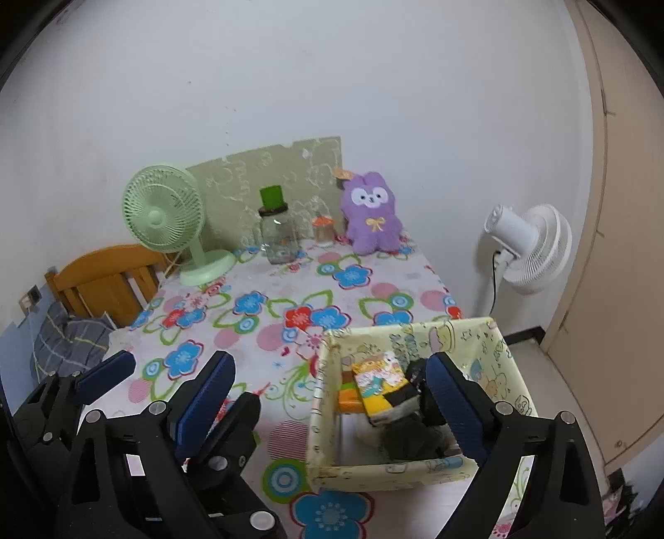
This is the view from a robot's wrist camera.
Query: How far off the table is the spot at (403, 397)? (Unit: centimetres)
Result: 8.4 cm.
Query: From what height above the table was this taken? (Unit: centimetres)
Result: 29.0 cm.
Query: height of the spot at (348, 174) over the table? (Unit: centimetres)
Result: 17.3 cm.
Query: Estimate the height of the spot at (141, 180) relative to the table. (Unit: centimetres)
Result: 30.0 cm.
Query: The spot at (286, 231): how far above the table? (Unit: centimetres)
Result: 7.7 cm.
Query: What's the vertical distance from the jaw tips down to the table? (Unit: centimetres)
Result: 18.8 cm.
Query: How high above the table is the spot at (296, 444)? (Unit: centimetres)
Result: 0.0 cm.
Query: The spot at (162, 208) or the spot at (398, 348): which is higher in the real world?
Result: The spot at (162, 208).
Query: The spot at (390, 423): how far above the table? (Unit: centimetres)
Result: 6.2 cm.
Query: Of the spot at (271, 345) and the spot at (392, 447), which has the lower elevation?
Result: The spot at (271, 345).
